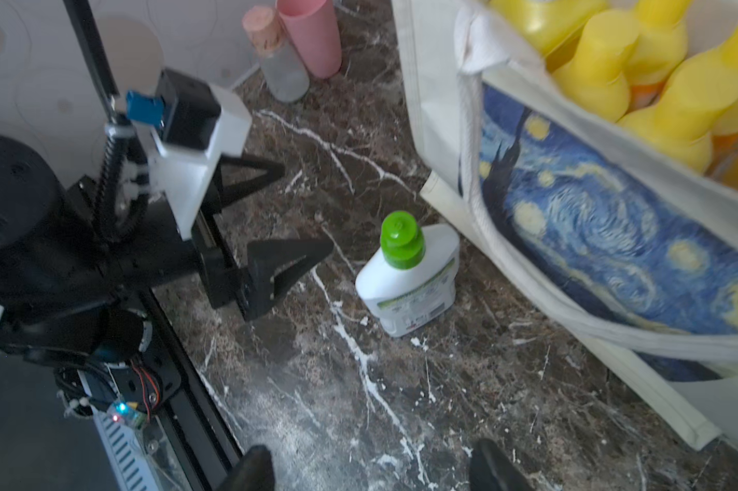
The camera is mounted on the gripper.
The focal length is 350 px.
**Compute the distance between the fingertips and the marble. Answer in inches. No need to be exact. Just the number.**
12

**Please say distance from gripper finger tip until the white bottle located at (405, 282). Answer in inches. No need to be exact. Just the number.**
7

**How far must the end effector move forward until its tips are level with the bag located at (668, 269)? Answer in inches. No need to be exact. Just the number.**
5

